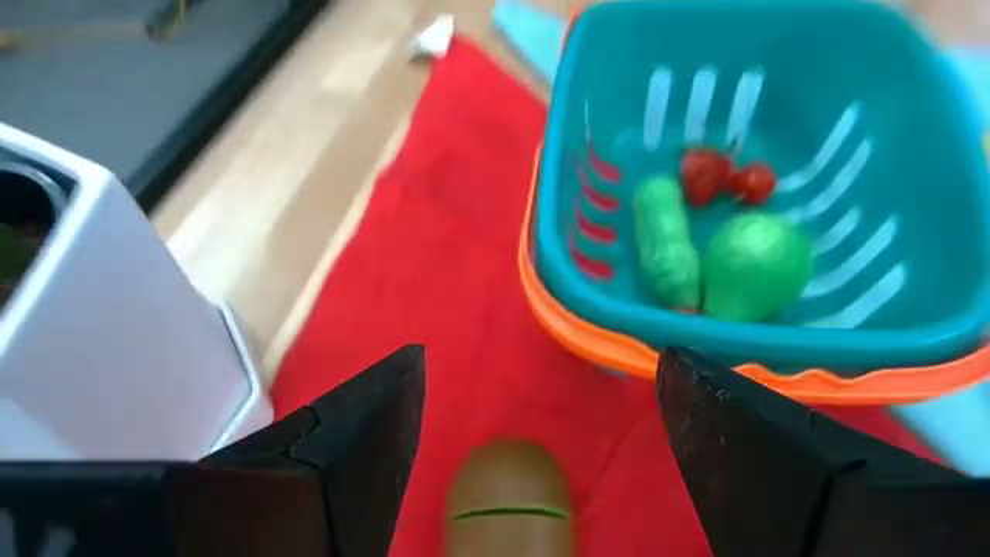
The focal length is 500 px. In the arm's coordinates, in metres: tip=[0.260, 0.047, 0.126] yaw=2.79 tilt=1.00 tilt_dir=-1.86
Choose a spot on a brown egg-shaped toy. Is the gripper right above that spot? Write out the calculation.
Brown egg-shaped toy: at (506, 495)
Spot straight below the gripper: (552, 488)
Offset right in the picture: about -0.016 m
Offset up in the picture: about -0.004 m
Picture right, in the arm's axes = (cos(yaw), sin(yaw)) = (cos(2.79), sin(2.79)) = (-0.939, 0.344)
Picture up, in the arm's axes = (-sin(yaw), cos(yaw)) = (-0.344, -0.939)
Move = offset right * picture right + offset up * picture up = -0.016 * (-0.939, 0.344) + (-0.004) * (-0.344, -0.939) = (0.016, -0.002) m
New position = tip + move = (0.260, 0.047) + (0.016, -0.002) = (0.276, 0.045) m
Distance to move = sqrt(0.016^2 + (-0.002)^2) = 0.016 m
Lined up (within 0.02 m)? 0.016 < 0.02, so yes
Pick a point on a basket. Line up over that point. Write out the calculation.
Basket: at (737, 75)
Spot straight below the gripper: (552, 488)
Offset right in the picture: about 0.126 m
Offset up in the picture: about 0.234 m
Picture right, in the arm's axes = (cos(yaw), sin(yaw)) = (cos(2.79), sin(2.79)) = (-0.939, 0.344)
Picture up, in the arm's axes = (-sin(yaw), cos(yaw)) = (-0.344, -0.939)
Move = offset right * picture right + offset up * picture up = 0.126 * (-0.939, 0.344) + 0.234 * (-0.344, -0.939) = (-0.199, -0.176) m
New position = tip + move = (0.260, 0.047) + (-0.199, -0.176) = (0.061, -0.129) m
Distance to move = sqrt((-0.199)^2 + (-0.176)^2) = 0.266 m
Lined up before moving (within 0.02 m)? 0.266 >= 0.02, so no
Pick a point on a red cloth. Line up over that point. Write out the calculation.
Red cloth: at (421, 287)
Spot straight below the gripper: (552, 488)
Offset right in the picture: about -0.067 m
Offset up in the picture: about 0.120 m
Picture right, in the arm's axes = (cos(yaw), sin(yaw)) = (cos(2.79), sin(2.79)) = (-0.939, 0.344)
Picture up, in the arm's axes = (-sin(yaw), cos(yaw)) = (-0.344, -0.939)
Move = offset right * picture right + offset up * picture up = -0.067 * (-0.939, 0.344) + 0.120 * (-0.344, -0.939) = (0.022, -0.136) m
New position = tip + move = (0.260, 0.047) + (0.022, -0.136) = (0.282, -0.089) m
Distance to move = sqrt(0.022^2 + (-0.136)^2) = 0.138 m
Lined up before moving (within 0.02 m)? 0.138 >= 0.02, so no
